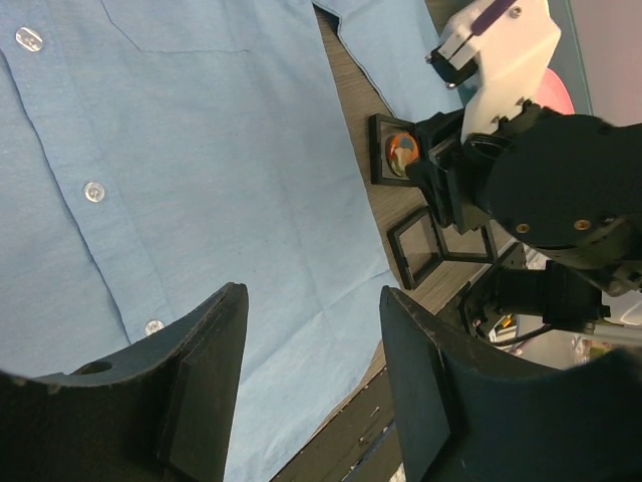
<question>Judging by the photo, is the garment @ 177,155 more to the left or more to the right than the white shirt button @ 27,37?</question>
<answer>right</answer>
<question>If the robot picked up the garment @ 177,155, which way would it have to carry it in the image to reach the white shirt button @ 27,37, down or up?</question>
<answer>up</answer>
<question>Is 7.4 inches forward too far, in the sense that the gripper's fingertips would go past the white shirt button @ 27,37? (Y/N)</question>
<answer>Y</answer>
